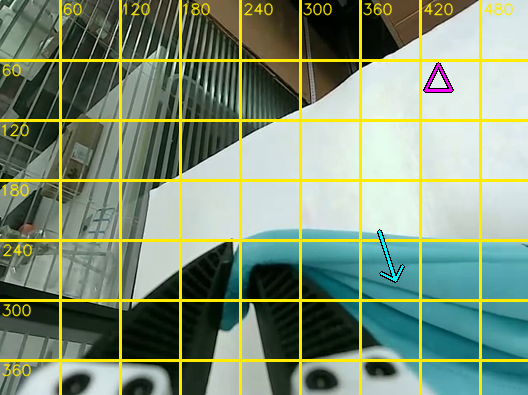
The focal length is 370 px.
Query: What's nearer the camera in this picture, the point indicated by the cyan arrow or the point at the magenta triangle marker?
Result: point indicated by the cyan arrow
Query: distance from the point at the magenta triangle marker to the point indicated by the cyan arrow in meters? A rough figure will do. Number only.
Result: 0.30
